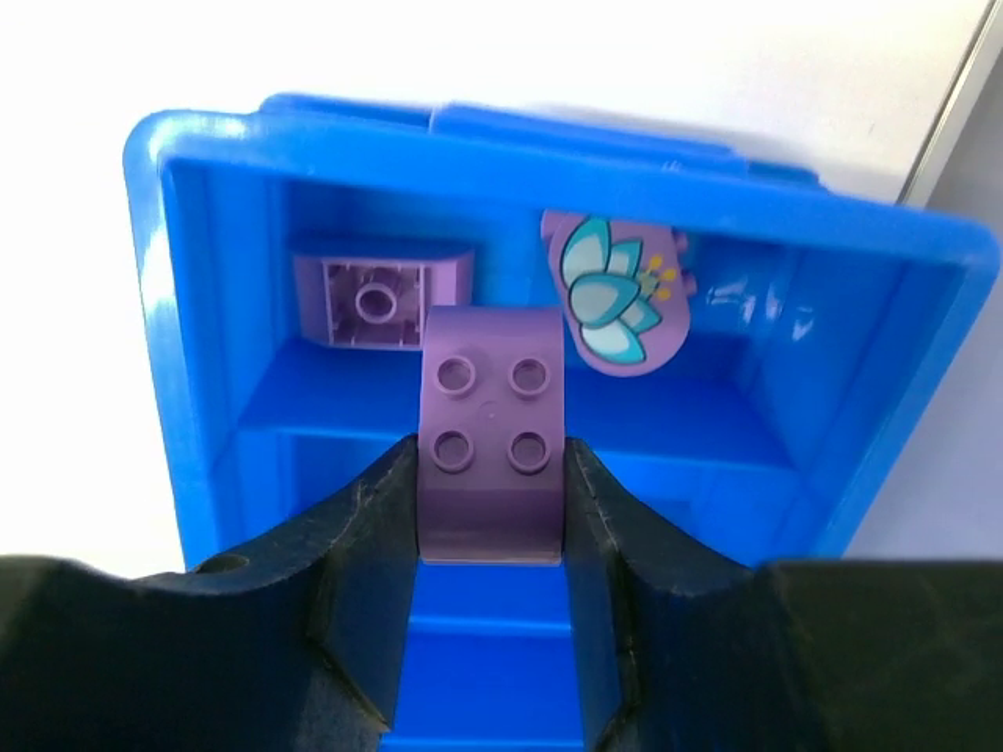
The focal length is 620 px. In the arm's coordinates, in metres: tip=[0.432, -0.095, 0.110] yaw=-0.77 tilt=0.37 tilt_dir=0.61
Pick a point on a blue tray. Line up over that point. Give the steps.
Blue tray: at (176, 314)
Going straight down, the gripper lands at: (492, 448)
Error right in the image: about -0.070 m
Error up in the image: about 0.034 m
Image right, in the arm's axes = (cos(yaw), sin(yaw)) = (cos(-0.77), sin(-0.77)) = (0.718, -0.696)
Image up, in the arm's axes = (-sin(yaw), cos(yaw)) = (0.696, 0.718)
Move = error right * image right + error up * image up = -0.070 * (0.718, -0.696) + 0.034 * (0.696, 0.718) = (-0.027, 0.073) m
New position = tip + move = (0.432, -0.095) + (-0.027, 0.073) = (0.405, -0.022) m
Distance to move = sqrt((-0.027)^2 + 0.073^2) = 0.078 m
Lined up already (within 0.02 m)? 0.078 >= 0.02, so no
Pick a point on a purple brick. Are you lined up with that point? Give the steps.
Purple brick: at (491, 455)
Going straight down, the gripper lands at: (492, 448)
Error right in the image: about 0.000 m
Error up in the image: about 0.007 m
Image right, in the arm's axes = (cos(yaw), sin(yaw)) = (cos(-0.77), sin(-0.77)) = (0.718, -0.696)
Image up, in the arm's axes = (-sin(yaw), cos(yaw)) = (0.696, 0.718)
Move = error right * image right + error up * image up = 0.000 * (0.718, -0.696) + 0.007 * (0.696, 0.718) = (0.005, 0.005) m
New position = tip + move = (0.432, -0.095) + (0.005, 0.005) = (0.437, -0.090) m
Distance to move = sqrt(0.005^2 + 0.005^2) = 0.007 m
Lined up (within 0.02 m)? 0.007 < 0.02, so yes
